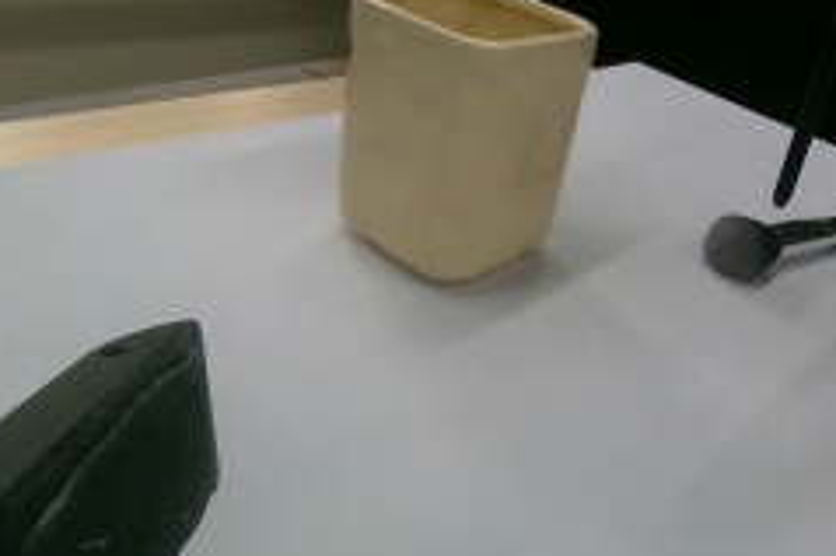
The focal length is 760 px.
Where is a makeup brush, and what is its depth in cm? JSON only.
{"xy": [746, 243], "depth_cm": 37.5}
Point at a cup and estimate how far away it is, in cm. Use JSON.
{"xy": [470, 61], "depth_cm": 27.1}
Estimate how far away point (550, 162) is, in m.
0.326
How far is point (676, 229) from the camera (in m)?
0.417
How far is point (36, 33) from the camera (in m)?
1.325
